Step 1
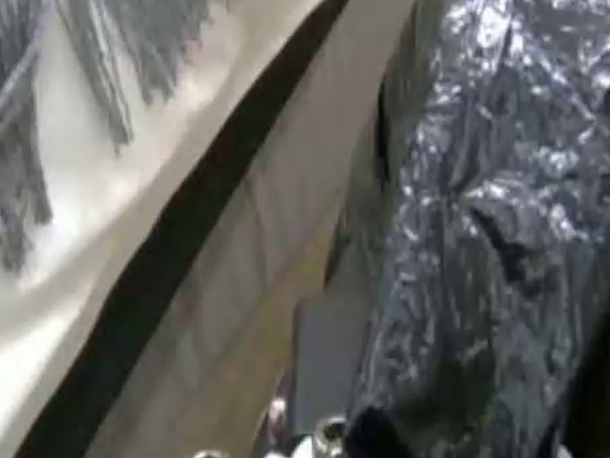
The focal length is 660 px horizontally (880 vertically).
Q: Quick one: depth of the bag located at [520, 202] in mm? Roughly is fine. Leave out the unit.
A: 97
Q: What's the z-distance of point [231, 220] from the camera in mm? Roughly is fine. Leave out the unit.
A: 652
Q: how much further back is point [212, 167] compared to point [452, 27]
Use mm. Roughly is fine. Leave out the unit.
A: 400
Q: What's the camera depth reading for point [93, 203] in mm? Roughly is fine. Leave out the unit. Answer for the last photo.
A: 331
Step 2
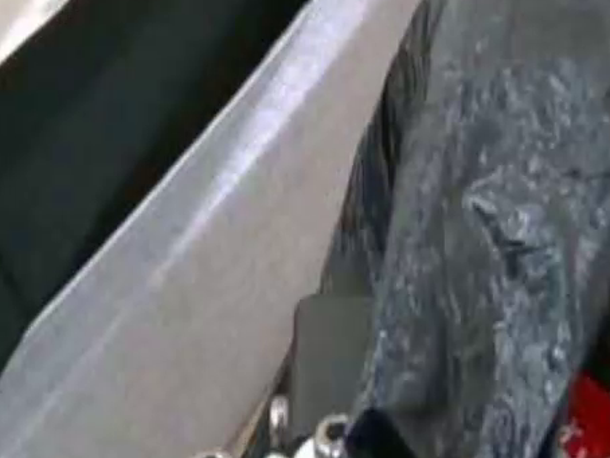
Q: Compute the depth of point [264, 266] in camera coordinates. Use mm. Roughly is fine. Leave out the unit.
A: 520
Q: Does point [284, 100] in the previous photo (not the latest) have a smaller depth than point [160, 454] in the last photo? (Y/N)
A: N
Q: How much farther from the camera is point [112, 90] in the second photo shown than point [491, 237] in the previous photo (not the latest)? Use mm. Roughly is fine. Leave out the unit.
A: 315
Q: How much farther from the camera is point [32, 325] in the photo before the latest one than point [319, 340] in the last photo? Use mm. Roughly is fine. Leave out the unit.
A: 185
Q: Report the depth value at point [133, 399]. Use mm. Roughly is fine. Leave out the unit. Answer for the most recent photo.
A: 437
